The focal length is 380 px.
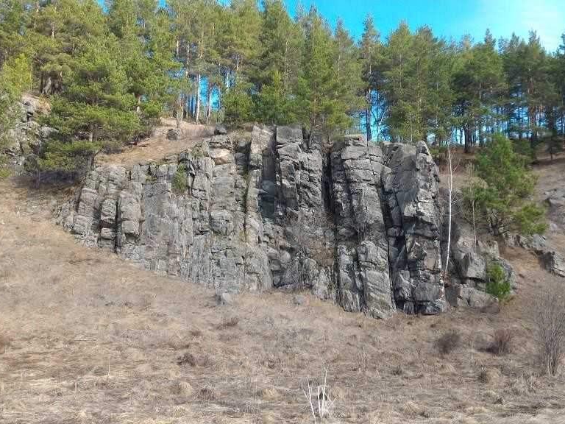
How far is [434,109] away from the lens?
118 ft

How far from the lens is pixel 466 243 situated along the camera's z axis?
2492cm

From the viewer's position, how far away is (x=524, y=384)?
41.4ft

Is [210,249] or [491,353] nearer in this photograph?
[491,353]

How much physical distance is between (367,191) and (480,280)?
9.34 m

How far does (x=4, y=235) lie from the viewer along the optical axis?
920 inches

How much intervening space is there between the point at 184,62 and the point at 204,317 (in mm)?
38666

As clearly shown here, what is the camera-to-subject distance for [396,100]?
1578 inches

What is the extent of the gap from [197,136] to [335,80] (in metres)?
13.0

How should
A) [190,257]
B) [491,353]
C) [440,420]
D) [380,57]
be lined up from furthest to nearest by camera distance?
[380,57] → [190,257] → [491,353] → [440,420]

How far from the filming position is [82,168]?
28.9 m

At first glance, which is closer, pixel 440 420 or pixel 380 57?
pixel 440 420

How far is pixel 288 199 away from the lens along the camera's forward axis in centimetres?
2660

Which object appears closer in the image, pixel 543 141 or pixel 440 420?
pixel 440 420

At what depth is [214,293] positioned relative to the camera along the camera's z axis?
22.8 meters

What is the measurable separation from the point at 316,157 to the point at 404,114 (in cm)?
1393

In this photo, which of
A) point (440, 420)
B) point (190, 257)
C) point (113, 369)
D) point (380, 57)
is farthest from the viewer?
point (380, 57)

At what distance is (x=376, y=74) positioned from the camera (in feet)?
151

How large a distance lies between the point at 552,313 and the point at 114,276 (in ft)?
71.1

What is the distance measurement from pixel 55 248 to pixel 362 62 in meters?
36.6

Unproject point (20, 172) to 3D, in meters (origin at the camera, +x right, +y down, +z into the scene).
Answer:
(-19.57, -2.95, 29.98)

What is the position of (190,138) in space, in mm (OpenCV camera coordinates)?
(-7952, -6482, 33956)

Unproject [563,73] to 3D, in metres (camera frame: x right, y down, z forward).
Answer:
(34.86, -17.23, 44.72)
